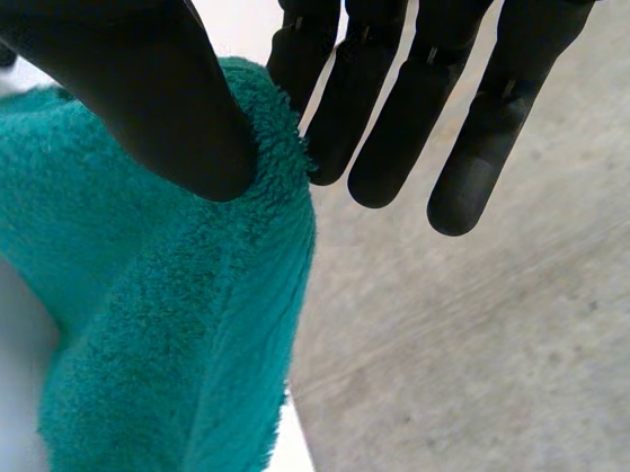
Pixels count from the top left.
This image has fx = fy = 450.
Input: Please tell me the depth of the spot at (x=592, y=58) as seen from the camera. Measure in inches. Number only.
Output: 23.7
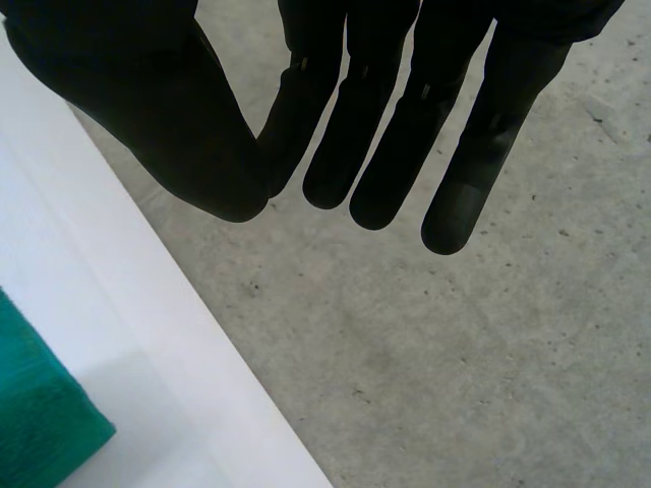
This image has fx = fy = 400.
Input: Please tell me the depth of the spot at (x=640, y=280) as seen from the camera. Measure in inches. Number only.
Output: 18.8
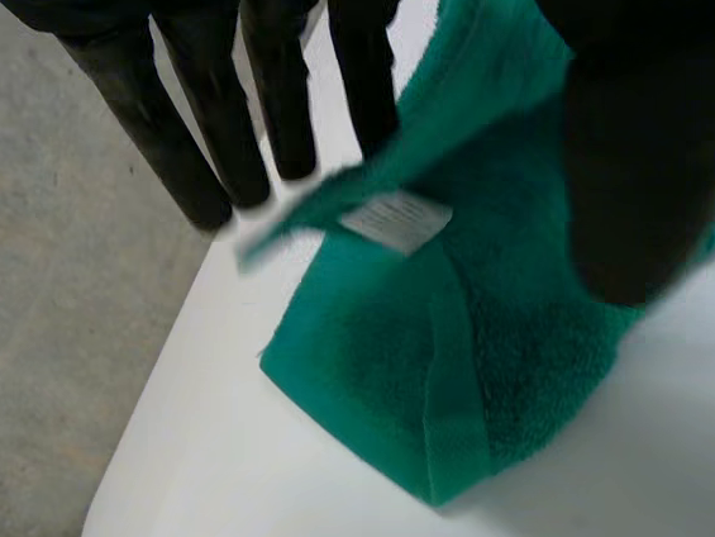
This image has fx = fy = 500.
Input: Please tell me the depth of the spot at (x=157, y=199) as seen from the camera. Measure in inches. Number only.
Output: 19.8
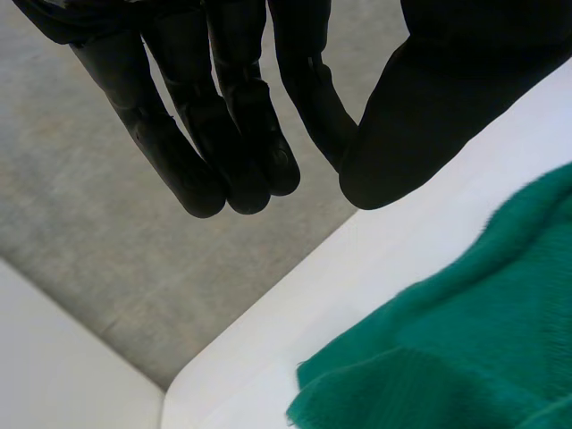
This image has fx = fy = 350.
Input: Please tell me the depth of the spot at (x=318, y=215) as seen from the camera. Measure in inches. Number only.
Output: 24.2
